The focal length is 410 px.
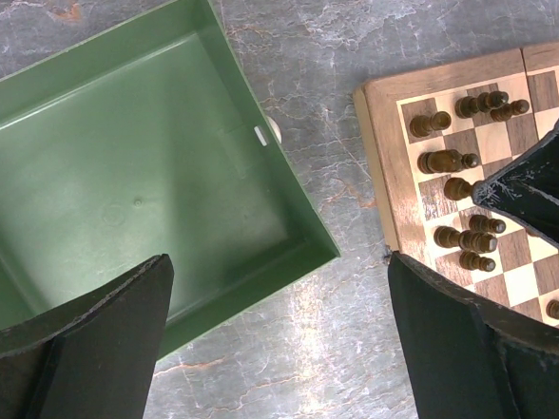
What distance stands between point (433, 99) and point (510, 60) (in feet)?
0.262

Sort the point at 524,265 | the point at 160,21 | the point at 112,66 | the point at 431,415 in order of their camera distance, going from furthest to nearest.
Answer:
the point at 524,265 > the point at 112,66 > the point at 160,21 > the point at 431,415

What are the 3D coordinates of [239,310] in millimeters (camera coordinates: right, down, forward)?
(-25, 64, 260)

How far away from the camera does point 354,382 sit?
0.336 metres

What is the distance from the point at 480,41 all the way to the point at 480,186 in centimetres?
17.1

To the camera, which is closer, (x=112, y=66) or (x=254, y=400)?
(x=112, y=66)

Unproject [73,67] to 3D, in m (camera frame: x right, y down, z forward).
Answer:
(-0.127, -0.088, 0.254)

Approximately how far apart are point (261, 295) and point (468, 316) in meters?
0.185

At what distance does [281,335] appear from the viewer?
32.1cm

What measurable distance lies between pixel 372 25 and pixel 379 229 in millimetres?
165

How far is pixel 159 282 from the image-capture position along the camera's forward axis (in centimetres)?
13.2

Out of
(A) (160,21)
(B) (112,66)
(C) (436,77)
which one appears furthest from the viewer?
(C) (436,77)

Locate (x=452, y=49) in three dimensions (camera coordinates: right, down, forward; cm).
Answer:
(14.7, -13.6, 34.6)

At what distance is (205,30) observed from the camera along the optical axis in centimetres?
27.5

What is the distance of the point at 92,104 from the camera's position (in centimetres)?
28.4

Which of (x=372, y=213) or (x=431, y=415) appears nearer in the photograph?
(x=431, y=415)

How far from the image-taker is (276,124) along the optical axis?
0.308 meters

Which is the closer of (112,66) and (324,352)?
(112,66)

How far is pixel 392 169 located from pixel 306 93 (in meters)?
0.088

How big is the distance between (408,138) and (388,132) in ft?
0.056

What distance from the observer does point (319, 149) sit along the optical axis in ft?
1.058

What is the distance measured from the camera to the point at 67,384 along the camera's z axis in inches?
3.00

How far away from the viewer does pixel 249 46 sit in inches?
12.10
